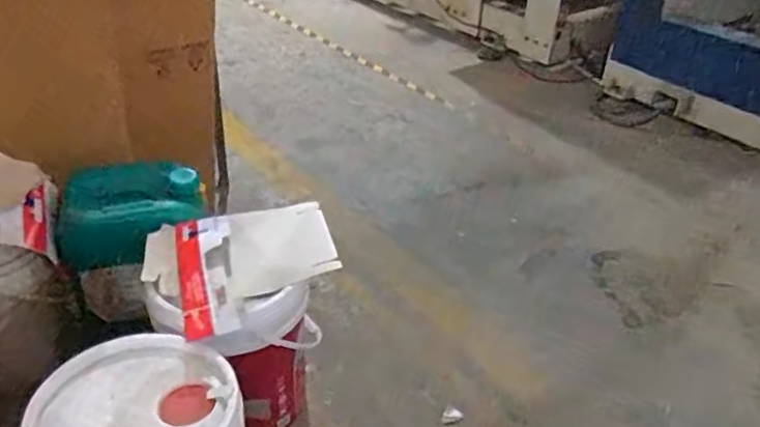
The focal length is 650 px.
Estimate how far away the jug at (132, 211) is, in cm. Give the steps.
Edges: (58, 216), (204, 216)
True size ~ 31.3 cm
Size in pixels = 204 - 58 = 146 px
Depth = focal length * true size / size in pixels = 650 * 31.3 / 146 = 139.3 cm
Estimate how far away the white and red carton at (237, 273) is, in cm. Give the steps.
Edges: (145, 292), (337, 250)
True size ~ 37.2 cm
Size in pixels = sqrt((337 - 145)**2 + (292 - 250)**2) = 197 px
Depth = focal length * true size / size in pixels = 650 * 37.2 / 197 = 122.7 cm
